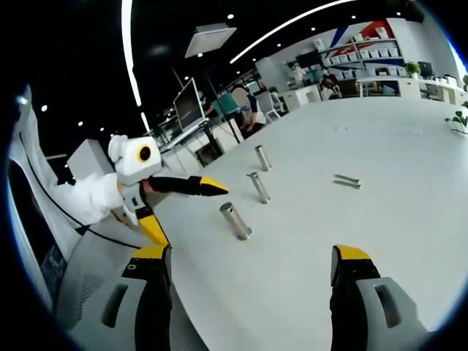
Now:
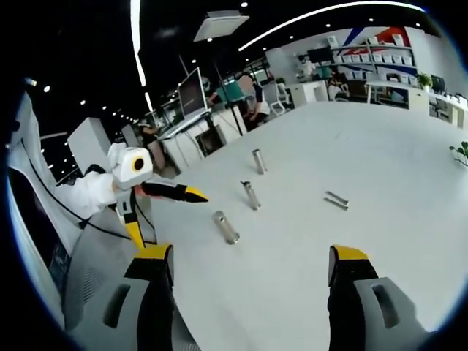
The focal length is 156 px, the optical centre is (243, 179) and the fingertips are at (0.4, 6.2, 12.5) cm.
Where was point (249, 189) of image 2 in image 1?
[257, 179]
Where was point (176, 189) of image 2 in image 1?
[189, 182]
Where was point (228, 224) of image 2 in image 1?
[239, 216]
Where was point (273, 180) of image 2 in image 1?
[280, 173]
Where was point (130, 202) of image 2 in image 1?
[141, 197]
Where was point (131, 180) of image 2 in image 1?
[138, 174]
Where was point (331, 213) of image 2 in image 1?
[342, 195]
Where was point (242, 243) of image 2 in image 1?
[254, 238]
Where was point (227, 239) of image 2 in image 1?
[238, 235]
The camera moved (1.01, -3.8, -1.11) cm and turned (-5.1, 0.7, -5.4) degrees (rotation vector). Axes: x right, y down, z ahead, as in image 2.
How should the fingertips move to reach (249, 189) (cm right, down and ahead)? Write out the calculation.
In image 1: (257, 179)
Lens distortion: small
With the camera's turn undone = (257, 179) rotated by (5.1, -0.7, 5.4) degrees = (256, 166)
Parallax in y = 166 - 189 = -23 px
Pixels from centre = 166 - 179 = -13 px
Depth = (focal length * move down - pixels from centre * move ahead) / parallax = (156 * (-3.8) - (-13) * (-1.11)) / (-23) = (-592.8 - 14.43) / (-23) = -607.23 / (-23) = 26.4 cm
Right of the camera = (x - centre x) * depth / focal length = (249 - 243) * 26.4 / 156 = 1.0 cm
Down from the camera = (y - centre y) * depth / focal length = (189 - 179) * 26.4 / 156 = 1.7 cm
From the fingertips = (right, down, depth) - fingertips = (1.0, 1.7, 26.4) - (0.4, 6.2, 12.5) = (0.6, -4.5, 13.9) cm
Would the fingertips close on that exact spot? no
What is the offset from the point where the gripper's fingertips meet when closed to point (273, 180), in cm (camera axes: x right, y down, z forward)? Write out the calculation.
In image 1: (280, 173)
Lens distortion: small
With the camera's turn undone = (280, 173) rotated by (5.1, -0.7, 5.4) degrees = (279, 163)
Parallax in y = 163 - 180 = -17 px
Pixels from centre = 163 - 179 = -16 px
Depth = (focal length * move down - pixels from centre * move ahead) / parallax = (156 * (-3.8) - (-16) * (-1.11)) / (-17) = (-592.8 - 17.76) / (-17) = -610.56 / (-17) = 35.9 cm
Right of the camera ≈ 7.1 cm
Down from the camera ≈ 0.1 cm
From the fingertips = (right, down, depth) - fingertips = (7.1, 0.1, 35.9) - (0.4, 6.2, 12.5) = (6.7, -6.1, 23.4) cm
Would the fingertips close on that exact spot? no
